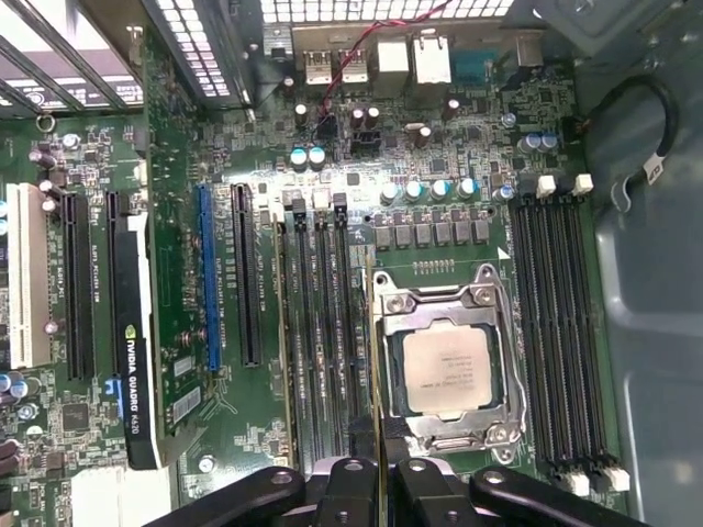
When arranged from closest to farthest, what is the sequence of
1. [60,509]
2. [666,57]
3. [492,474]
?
[492,474] < [666,57] < [60,509]

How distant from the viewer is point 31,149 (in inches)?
8.54

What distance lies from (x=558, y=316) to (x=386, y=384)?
0.324 ft

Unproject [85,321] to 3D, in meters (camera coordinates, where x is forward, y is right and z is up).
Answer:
(0.209, -0.129, -0.025)

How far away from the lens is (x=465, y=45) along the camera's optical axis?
0.218 m

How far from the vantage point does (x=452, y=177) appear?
0.762 ft

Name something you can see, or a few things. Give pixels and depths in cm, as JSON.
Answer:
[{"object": "socket", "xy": [445, 368], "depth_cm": 21.6}, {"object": "ram", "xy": [377, 434], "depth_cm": 14.6}]

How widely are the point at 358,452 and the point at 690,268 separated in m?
0.159

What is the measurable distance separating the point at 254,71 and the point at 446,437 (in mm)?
207

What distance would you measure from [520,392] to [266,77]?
0.683 feet

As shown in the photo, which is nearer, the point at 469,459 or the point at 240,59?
the point at 240,59

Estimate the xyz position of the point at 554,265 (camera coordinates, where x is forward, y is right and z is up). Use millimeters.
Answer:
(229, 108, 2)

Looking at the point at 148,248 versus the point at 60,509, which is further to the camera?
the point at 60,509

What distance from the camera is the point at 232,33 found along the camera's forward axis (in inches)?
6.85

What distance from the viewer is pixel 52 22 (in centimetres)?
15.4

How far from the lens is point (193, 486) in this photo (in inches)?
8.28

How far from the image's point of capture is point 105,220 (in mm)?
214

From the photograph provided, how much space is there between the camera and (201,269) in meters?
0.202
